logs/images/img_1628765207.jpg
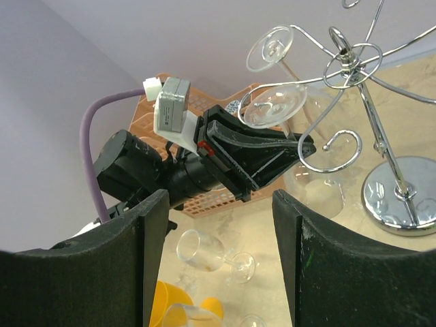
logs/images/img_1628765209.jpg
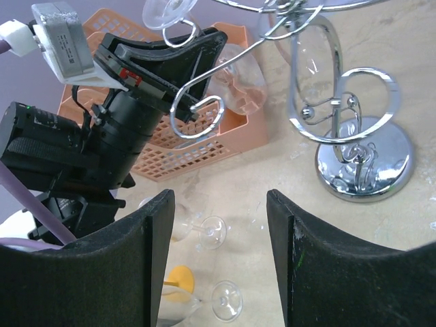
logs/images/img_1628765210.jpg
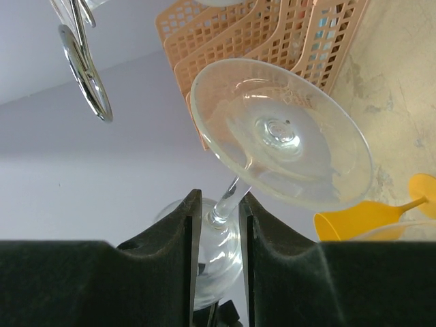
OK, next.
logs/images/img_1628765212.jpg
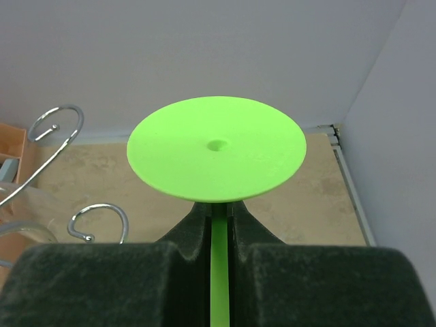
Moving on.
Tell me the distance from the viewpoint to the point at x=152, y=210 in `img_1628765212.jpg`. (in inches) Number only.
21.0
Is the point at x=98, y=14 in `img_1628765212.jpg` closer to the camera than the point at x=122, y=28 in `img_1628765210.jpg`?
Yes
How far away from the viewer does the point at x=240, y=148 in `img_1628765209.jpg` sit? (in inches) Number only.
22.3
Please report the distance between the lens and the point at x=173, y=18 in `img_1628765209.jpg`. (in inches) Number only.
9.5
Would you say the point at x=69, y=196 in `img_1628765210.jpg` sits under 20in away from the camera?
No
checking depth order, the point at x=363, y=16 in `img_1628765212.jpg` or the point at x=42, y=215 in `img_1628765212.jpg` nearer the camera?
point at x=363, y=16 in `img_1628765212.jpg`
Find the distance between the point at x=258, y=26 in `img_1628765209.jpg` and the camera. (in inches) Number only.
26.4
